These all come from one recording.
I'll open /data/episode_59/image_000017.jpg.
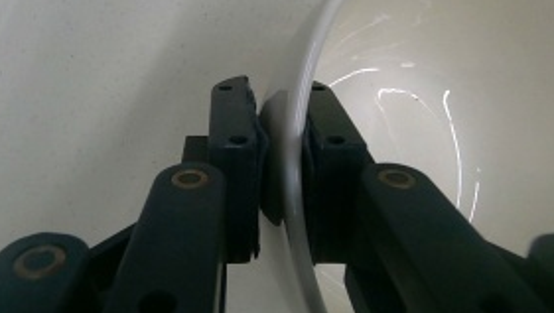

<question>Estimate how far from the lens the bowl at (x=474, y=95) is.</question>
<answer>14.9 cm.</answer>
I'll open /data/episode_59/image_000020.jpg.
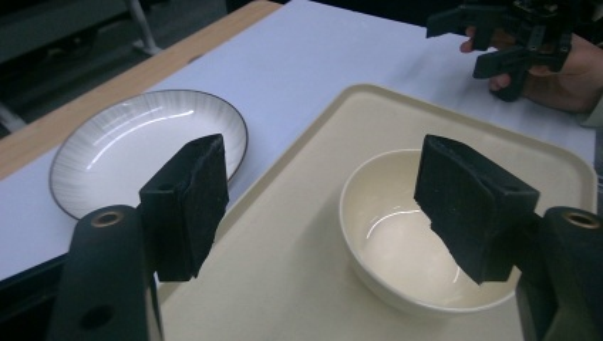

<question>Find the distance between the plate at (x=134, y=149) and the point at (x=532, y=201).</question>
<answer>34.9 cm.</answer>
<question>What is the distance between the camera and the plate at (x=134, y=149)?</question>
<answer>32.9 cm.</answer>
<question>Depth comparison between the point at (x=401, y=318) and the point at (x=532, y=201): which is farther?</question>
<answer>The point at (x=401, y=318).</answer>
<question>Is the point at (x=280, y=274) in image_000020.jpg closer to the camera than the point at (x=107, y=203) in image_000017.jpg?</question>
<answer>No.</answer>
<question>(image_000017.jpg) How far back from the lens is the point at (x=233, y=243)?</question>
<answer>8.2 cm.</answer>
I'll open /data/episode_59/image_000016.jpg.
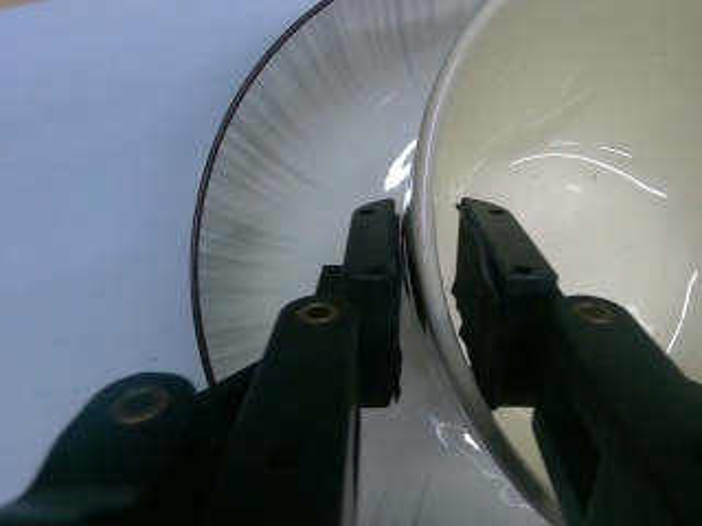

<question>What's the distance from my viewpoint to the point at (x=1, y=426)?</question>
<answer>12.4 cm.</answer>
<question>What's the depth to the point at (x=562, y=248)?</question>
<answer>13.6 cm.</answer>
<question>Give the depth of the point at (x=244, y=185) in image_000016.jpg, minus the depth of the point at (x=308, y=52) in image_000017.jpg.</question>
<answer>2.9 cm.</answer>
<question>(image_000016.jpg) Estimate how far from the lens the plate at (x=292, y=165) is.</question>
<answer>12.9 cm.</answer>
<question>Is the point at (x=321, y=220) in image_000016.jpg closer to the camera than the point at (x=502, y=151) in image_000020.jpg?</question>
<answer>Yes.</answer>
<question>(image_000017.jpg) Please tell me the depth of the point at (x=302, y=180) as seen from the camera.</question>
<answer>8.8 cm.</answer>
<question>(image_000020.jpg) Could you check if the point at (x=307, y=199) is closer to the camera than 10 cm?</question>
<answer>No.</answer>
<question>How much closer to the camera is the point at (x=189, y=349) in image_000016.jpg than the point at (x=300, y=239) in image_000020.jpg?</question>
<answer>12.9 cm.</answer>
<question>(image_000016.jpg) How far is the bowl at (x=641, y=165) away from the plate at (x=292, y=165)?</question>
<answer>9.9 cm.</answer>
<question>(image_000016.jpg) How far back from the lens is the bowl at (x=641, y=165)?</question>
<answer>13.0 cm.</answer>
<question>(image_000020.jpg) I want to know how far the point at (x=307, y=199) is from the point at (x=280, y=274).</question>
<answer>7.6 cm.</answer>
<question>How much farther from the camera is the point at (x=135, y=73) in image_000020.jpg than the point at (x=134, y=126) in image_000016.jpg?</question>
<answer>33.2 cm.</answer>
